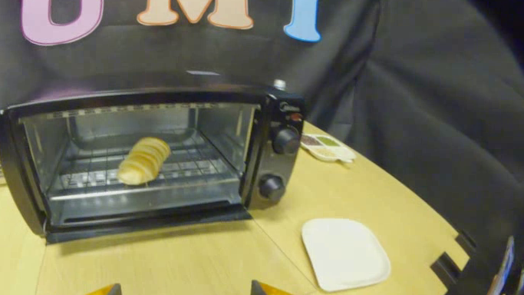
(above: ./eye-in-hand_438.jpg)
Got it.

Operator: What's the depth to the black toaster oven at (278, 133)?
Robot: 30.6 centimetres
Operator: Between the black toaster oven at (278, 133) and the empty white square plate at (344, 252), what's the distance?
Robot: 21.4 centimetres
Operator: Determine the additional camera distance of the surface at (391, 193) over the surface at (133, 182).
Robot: 31.0 centimetres
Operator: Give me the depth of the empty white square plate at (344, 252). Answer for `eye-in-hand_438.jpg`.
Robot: 32.6 centimetres
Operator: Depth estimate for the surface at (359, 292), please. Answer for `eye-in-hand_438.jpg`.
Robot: 26.6 centimetres
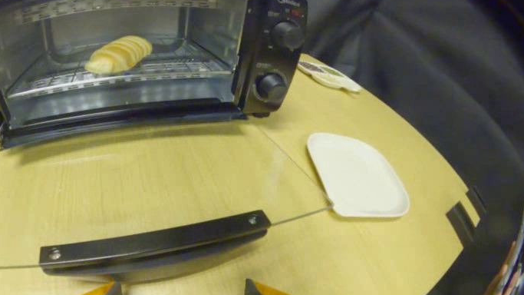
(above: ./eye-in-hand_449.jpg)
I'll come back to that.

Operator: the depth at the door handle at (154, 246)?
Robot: 12.0 centimetres
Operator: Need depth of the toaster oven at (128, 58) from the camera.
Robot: 21.3 centimetres
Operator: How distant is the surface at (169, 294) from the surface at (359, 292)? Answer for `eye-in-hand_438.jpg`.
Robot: 24.5 centimetres
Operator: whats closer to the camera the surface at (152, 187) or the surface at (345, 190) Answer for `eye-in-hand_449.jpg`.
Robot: the surface at (152, 187)
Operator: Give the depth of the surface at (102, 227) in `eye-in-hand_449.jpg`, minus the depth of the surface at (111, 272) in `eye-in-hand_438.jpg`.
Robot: -4.5 centimetres
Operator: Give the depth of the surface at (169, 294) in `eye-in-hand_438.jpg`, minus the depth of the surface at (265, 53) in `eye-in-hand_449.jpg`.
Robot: -5.3 centimetres
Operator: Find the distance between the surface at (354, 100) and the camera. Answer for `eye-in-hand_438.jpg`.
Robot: 109.0 centimetres
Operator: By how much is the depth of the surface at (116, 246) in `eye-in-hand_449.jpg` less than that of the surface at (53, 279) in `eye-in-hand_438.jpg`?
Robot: 5.4 centimetres
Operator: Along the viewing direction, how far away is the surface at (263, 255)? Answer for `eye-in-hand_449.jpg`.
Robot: 18.6 centimetres
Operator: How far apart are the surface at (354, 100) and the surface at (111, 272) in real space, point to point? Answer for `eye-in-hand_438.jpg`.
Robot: 114.2 centimetres
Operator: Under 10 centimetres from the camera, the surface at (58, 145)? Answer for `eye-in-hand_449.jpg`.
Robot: no
